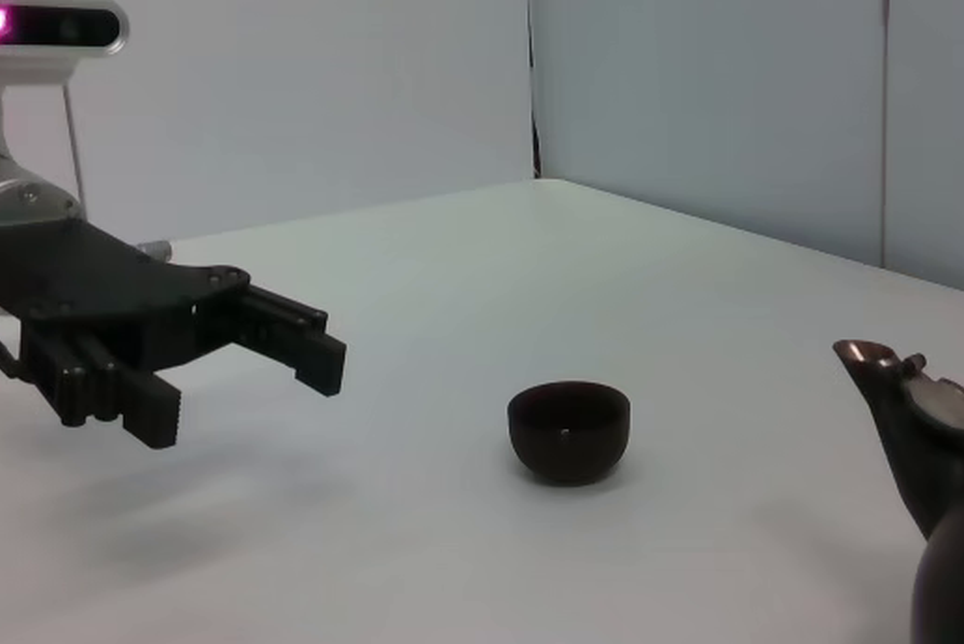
how wide is the teacup, more than 10 centimetres?
no
Quick one: the teacup or the spout, which is farther out from the camera?
the teacup
In three-dimensional space, how far apart are the spout @ (894, 400) and the teacup @ (569, 428)?
17.8 centimetres
